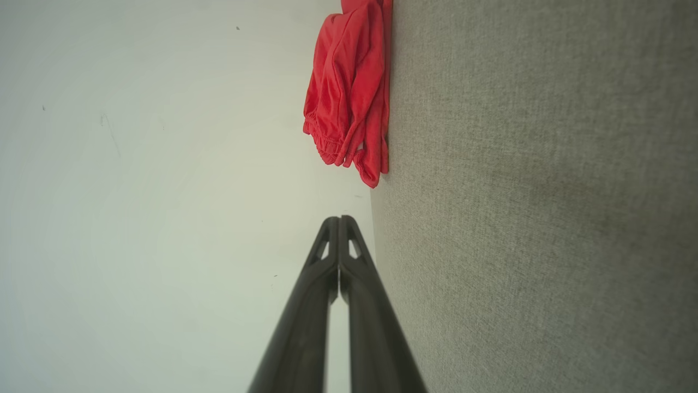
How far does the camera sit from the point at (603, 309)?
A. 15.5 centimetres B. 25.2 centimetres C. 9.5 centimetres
C.
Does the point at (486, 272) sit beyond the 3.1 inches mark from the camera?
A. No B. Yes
B.
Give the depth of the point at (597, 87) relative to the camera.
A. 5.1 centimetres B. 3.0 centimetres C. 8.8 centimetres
C.
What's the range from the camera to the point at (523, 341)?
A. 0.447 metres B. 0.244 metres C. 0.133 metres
C.
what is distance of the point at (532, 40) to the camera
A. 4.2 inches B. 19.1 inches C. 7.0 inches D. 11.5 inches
A.
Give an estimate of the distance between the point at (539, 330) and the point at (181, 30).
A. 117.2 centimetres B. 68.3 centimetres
B.
